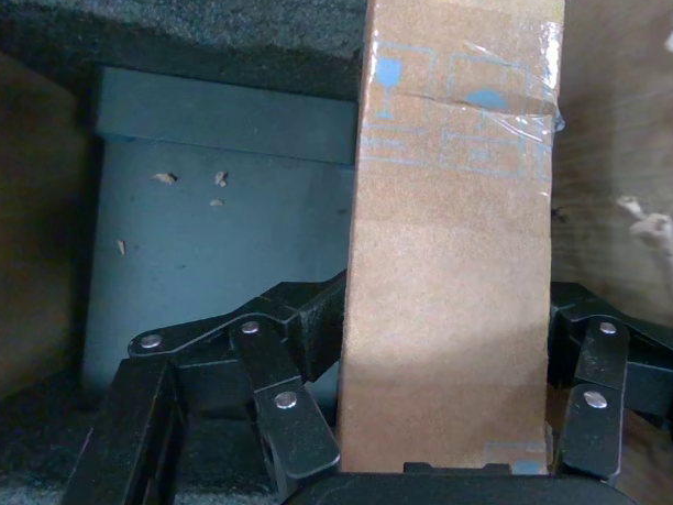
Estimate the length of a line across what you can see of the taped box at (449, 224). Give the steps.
Real span ~ 5.0 cm
Edge pixels: (353, 221), (549, 229)
Span in the image = sqrt((549 - 353)**2 + (229 - 221)**2) = 196 px
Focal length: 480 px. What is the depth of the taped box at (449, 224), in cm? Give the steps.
Depth = focal length * real span / span in the image = 480 * 5.0 / 196 = 12.2 cm
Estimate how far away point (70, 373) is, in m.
0.308
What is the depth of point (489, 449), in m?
0.118
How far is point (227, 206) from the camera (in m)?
0.316
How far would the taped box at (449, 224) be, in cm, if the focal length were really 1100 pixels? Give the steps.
Depth = focal length * real span / span in the image = 1100 * 5.0 / 196 = 28.1 cm
